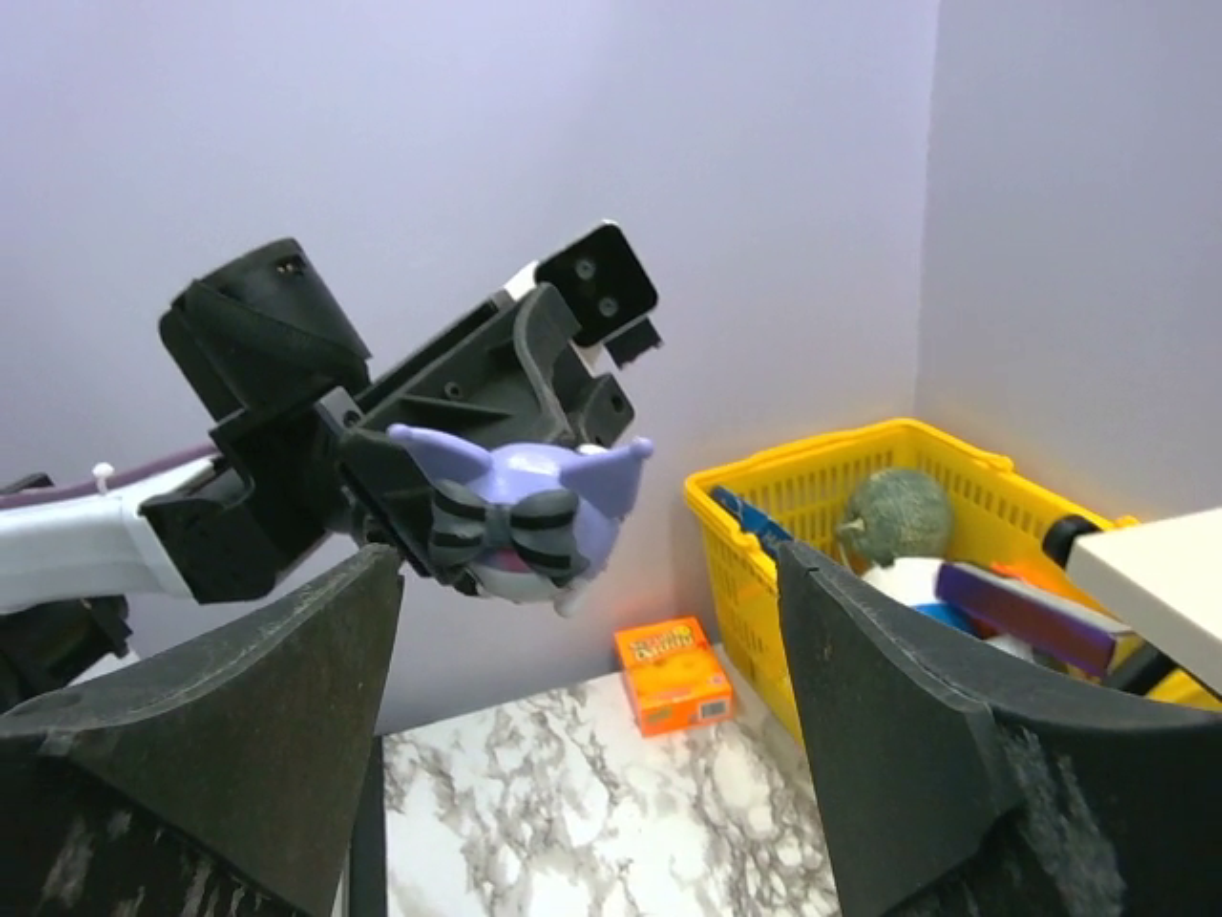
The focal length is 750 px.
1. Distance of the yellow basket from the lens? No need to be exact. Spell it out.
Thirty-one inches.
2. Give me the width of the orange box, please. No need to be exact. Spell it out.
Four inches.
3. Checking: how far is the lilac-and-dark figurine at (x=516, y=507) from the yellow basket at (x=747, y=602)? No need to be exact. Spell it out.
Twenty-six inches.
